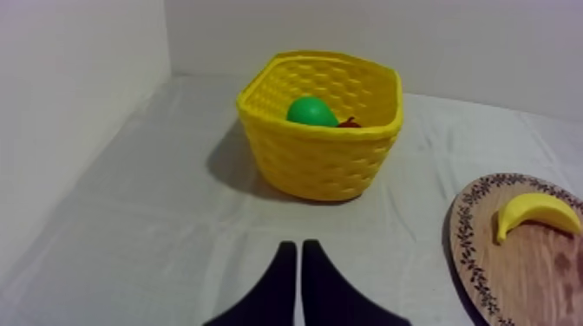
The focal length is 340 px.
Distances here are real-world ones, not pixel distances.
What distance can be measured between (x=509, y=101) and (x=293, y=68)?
1.642 feet

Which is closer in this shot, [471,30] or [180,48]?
[471,30]

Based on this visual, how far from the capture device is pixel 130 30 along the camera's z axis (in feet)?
1.662

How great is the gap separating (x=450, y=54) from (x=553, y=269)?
46.3cm

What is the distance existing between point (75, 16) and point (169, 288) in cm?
37.5

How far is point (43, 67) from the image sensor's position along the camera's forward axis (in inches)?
12.62

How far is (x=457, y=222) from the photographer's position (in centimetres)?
35.1

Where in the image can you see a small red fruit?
(349, 122)

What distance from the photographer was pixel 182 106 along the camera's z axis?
23.08 inches

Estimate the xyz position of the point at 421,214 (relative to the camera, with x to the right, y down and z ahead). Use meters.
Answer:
(0.156, 0.058, 0.378)

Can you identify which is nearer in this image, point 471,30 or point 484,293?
point 484,293

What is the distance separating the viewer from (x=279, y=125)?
0.324 m

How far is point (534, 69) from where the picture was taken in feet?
1.881

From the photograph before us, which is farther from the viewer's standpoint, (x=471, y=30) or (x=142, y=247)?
(x=471, y=30)

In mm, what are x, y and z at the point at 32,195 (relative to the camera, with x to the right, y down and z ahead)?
(-321, 37, 325)

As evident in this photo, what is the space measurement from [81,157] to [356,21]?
1.745ft

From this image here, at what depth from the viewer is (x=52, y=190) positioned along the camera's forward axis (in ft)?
1.197

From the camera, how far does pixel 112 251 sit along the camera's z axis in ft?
1.061
